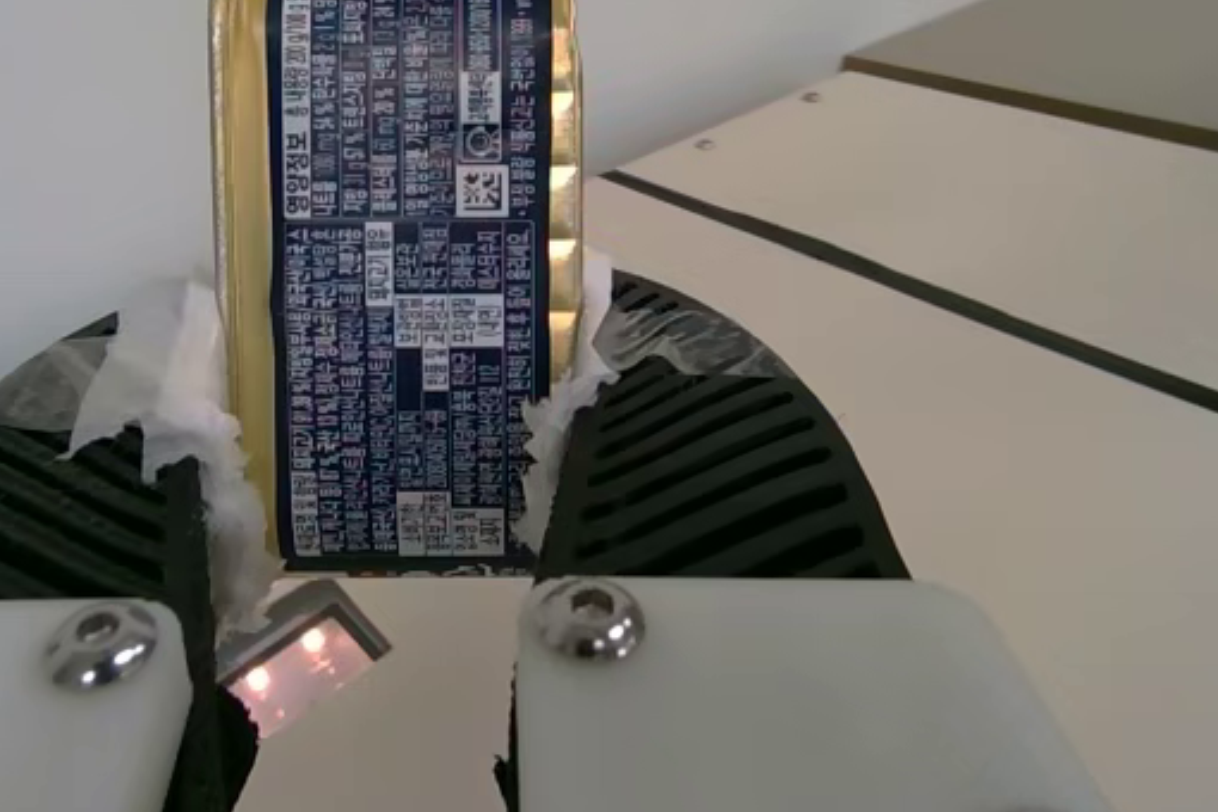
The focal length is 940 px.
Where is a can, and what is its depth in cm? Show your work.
Pixel: (402, 94)
Opposite edges: (216, 256), (581, 256)
Size in pixels = 581 − 216 = 365 px
Real size ≈ 4.5 cm
Distance = focal length × real size / size in pixels = 940 × 4.5 / 365 = 11.6 cm
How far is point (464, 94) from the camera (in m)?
0.113
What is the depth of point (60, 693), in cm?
6.4
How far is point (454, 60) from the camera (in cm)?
11.3
